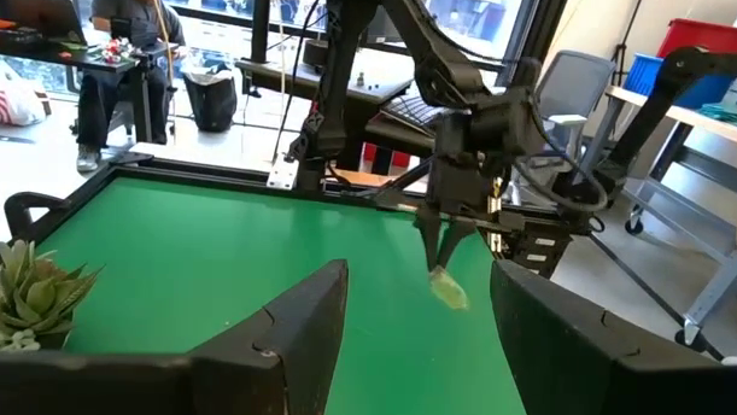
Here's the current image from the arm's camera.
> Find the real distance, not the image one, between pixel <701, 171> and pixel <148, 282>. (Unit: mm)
Estimated: 3029 millimeters.
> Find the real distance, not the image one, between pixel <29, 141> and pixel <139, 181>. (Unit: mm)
Estimated: 2747 millimeters.
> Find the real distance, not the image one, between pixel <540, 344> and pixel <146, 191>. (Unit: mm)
Estimated: 720 millimeters.
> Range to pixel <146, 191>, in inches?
About 26.1 inches from the camera.
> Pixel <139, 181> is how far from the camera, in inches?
Somewhere near 27.1 inches.
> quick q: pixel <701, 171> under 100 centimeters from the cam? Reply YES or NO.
NO
